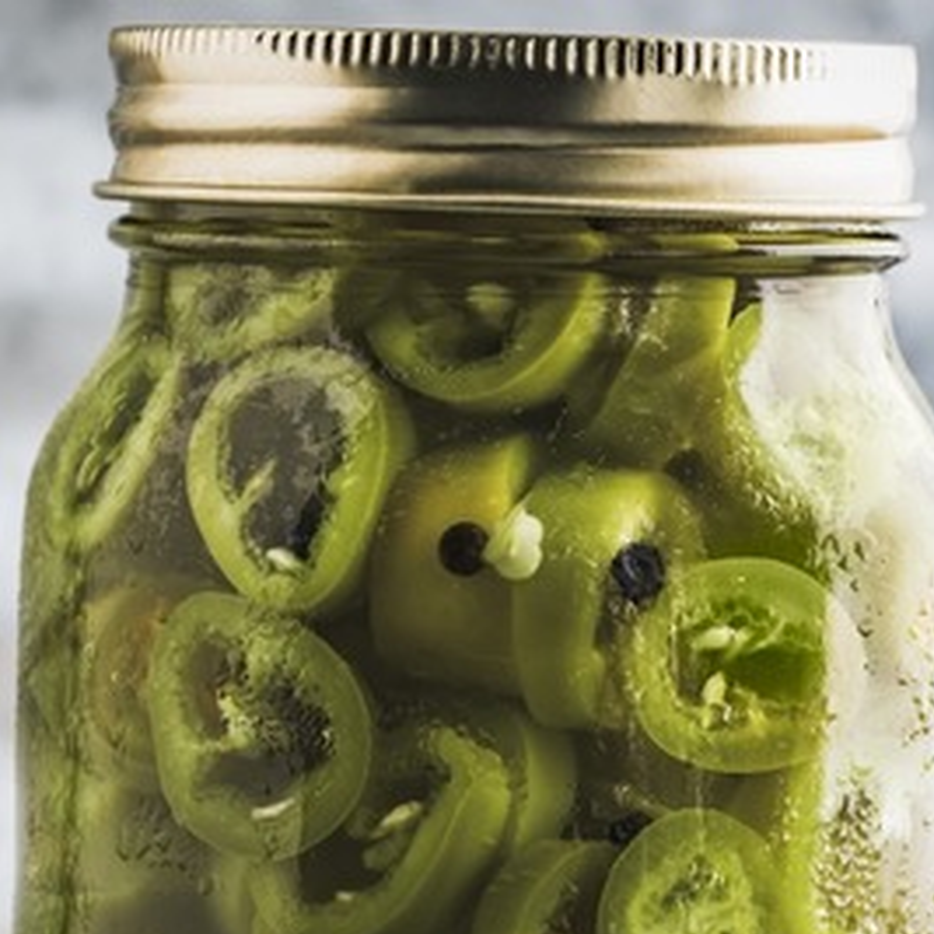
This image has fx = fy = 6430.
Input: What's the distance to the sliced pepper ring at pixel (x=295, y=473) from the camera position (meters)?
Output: 0.557
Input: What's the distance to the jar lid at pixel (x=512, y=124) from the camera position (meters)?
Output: 0.555
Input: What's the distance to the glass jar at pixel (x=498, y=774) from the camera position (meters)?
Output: 0.551
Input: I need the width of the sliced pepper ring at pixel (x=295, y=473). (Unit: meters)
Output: 0.018
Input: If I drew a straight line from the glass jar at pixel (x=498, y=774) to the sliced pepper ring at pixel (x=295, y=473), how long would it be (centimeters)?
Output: 3.2
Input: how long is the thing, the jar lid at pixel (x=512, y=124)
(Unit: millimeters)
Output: 69
